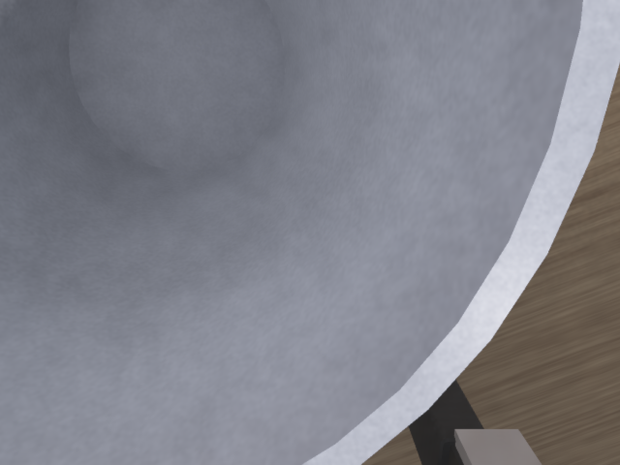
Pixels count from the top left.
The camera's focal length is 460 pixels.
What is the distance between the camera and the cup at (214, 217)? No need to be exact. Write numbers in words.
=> Three inches.
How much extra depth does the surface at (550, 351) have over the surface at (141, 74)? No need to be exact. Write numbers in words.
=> Two inches.
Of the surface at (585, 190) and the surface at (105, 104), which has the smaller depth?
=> The surface at (105, 104).
